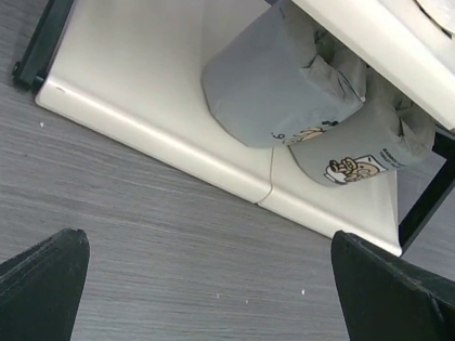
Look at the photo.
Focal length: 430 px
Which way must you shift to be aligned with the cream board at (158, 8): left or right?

left

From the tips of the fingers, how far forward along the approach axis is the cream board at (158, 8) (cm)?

30.4

